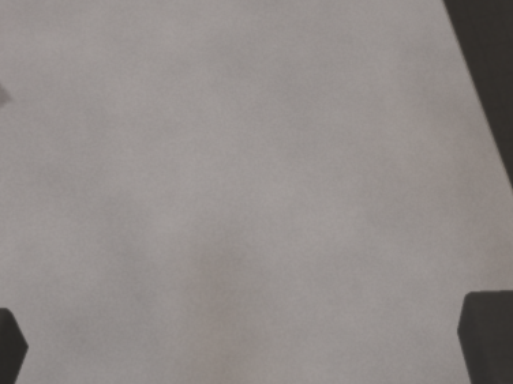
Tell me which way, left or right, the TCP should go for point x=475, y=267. right
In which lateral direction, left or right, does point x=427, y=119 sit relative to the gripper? right
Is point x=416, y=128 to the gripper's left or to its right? right
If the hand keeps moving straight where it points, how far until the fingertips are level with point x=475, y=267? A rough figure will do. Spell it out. seven centimetres
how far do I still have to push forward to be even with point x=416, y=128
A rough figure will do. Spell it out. eleven centimetres
